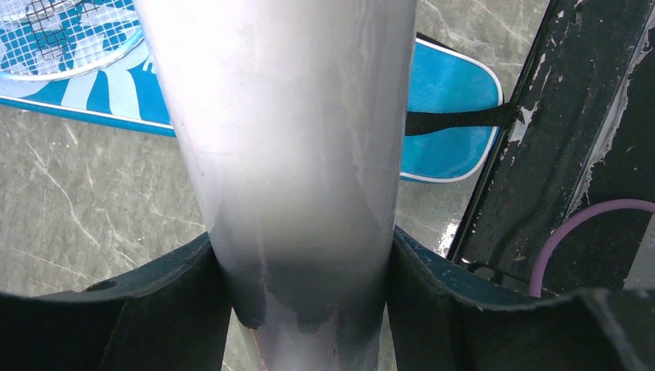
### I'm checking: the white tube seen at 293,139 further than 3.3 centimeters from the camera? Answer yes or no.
Yes.

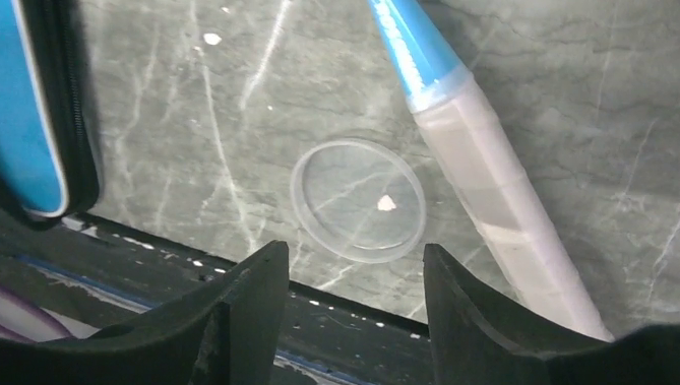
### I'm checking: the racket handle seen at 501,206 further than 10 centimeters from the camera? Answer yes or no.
Yes.

